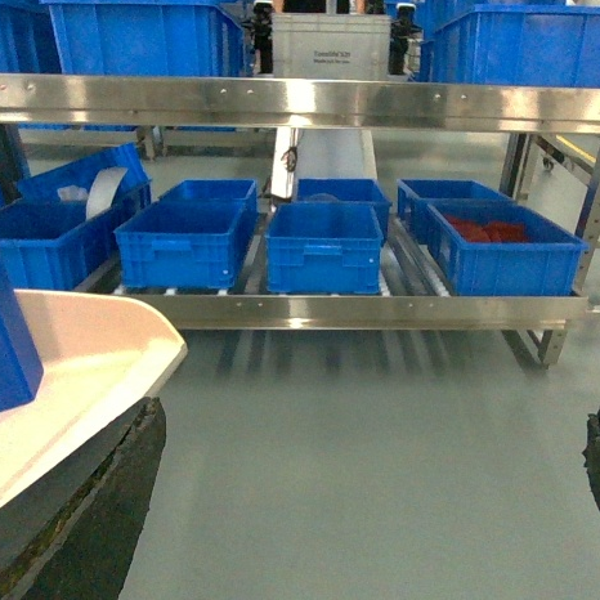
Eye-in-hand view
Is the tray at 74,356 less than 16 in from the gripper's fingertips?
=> yep
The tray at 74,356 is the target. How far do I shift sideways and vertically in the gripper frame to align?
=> left 6.4 in, down 4.5 in
